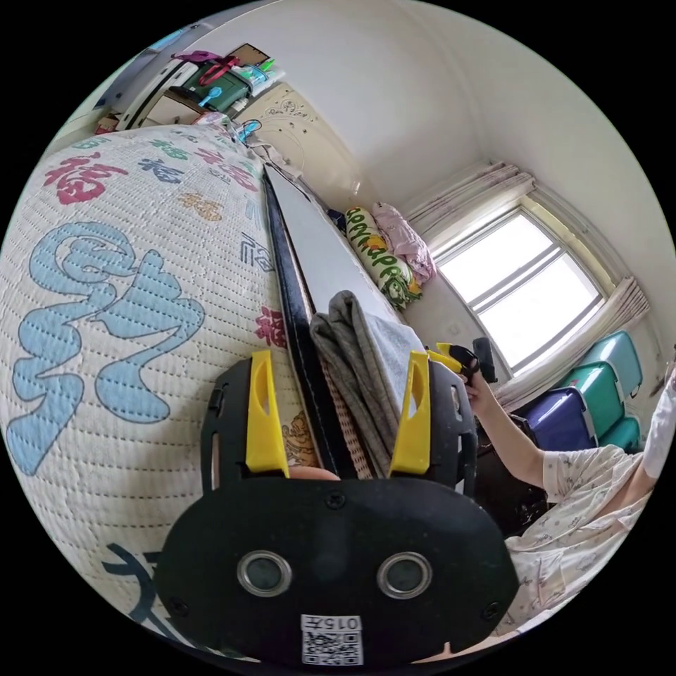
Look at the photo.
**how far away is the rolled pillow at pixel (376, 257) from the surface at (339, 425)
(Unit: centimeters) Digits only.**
170

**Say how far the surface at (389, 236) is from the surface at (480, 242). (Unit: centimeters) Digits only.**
141

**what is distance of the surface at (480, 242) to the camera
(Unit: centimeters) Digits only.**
197

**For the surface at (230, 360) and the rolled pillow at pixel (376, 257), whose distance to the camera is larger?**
rolled pillow at pixel (376, 257)

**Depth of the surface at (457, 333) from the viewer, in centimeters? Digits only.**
177

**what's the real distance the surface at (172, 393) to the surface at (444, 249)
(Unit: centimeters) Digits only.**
275

